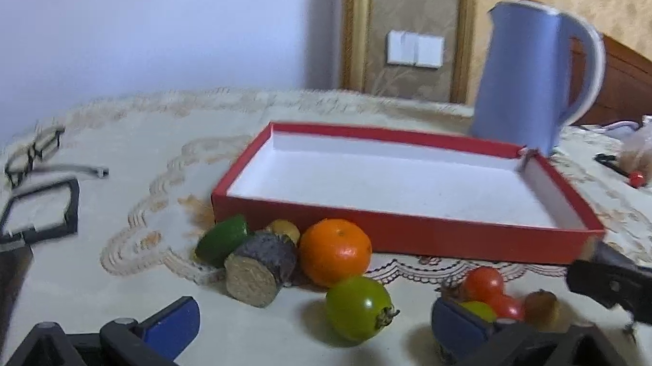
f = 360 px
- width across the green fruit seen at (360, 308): 0.033 m.
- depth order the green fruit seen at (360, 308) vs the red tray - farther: The red tray.
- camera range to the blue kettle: 0.435 m.
